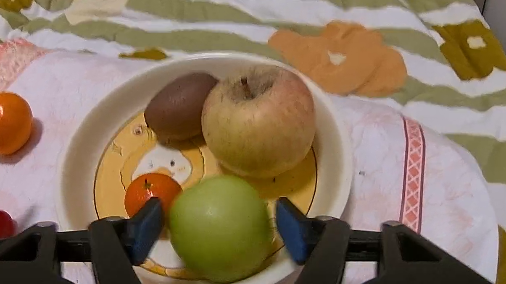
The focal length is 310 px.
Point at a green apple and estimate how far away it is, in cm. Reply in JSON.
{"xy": [220, 220], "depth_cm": 12.7}
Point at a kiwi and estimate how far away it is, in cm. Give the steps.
Location: (173, 113)
Edge pixels: (166, 141), (188, 74)
Apparent span = sqrt((188 - 166)^2 + (141 - 74)^2) = 71 px
Physical span: about 5.4 cm
Depth = focal length * physical span / apparent span = 310 * 5.4 / 71 = 23.6 cm
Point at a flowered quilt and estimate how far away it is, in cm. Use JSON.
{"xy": [383, 25], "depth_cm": 58.6}
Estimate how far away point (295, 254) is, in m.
0.101
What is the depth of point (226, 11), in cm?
71.5
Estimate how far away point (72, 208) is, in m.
0.190
